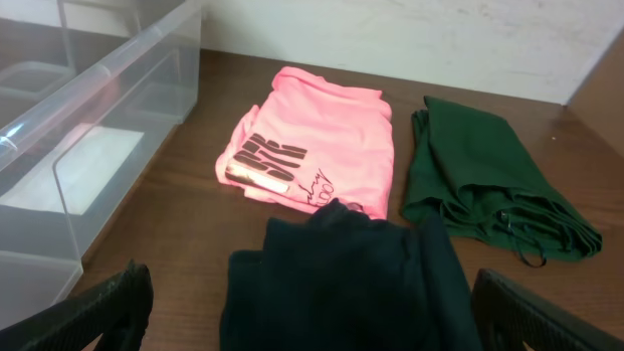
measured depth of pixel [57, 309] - 6.6 cm.
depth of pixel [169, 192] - 31.1 cm.
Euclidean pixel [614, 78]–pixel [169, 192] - 71.8 cm.
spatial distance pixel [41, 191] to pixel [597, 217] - 53.7 cm.
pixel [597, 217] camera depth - 38.9 cm.
